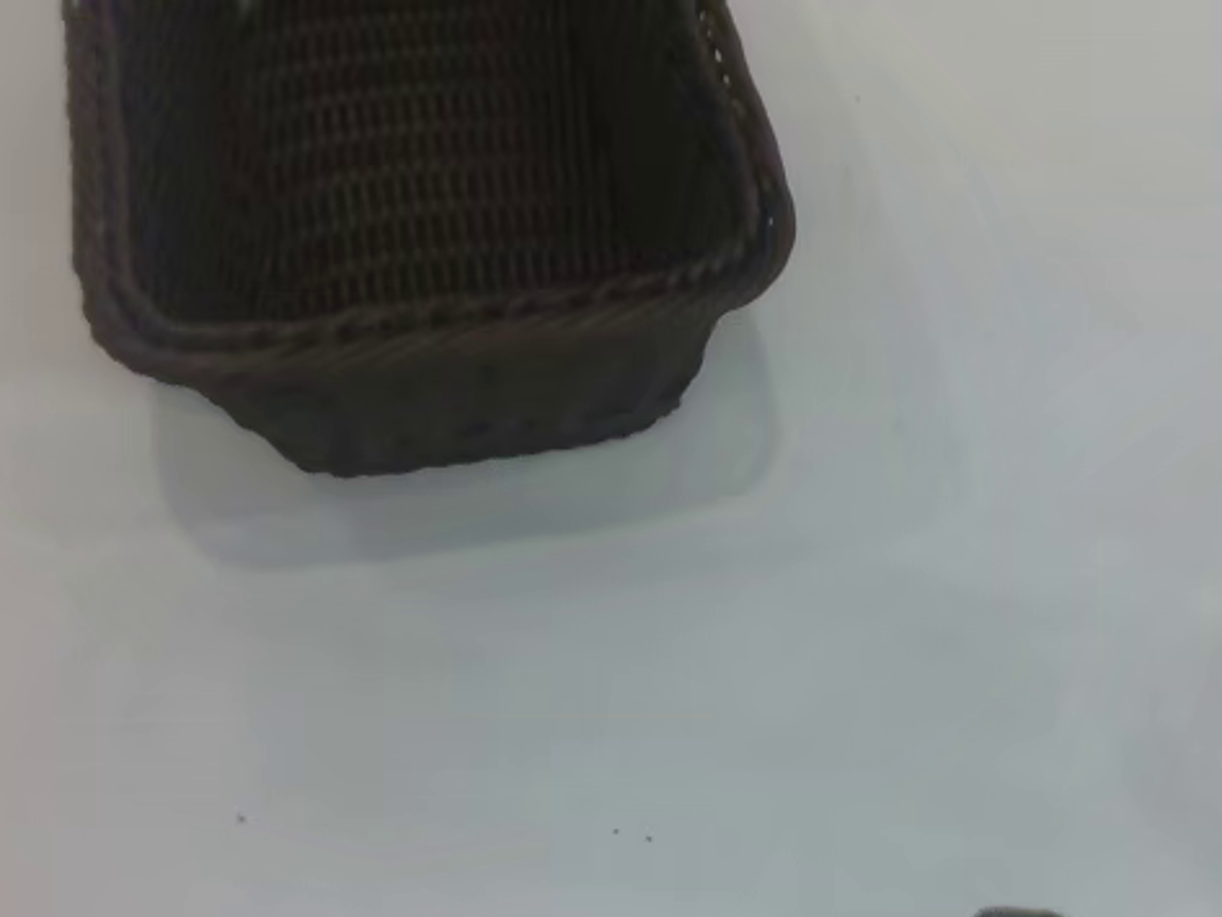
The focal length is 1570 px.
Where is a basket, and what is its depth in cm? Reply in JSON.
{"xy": [419, 246], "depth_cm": 55.9}
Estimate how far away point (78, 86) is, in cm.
46.7
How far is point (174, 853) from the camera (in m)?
0.449
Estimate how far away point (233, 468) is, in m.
0.517
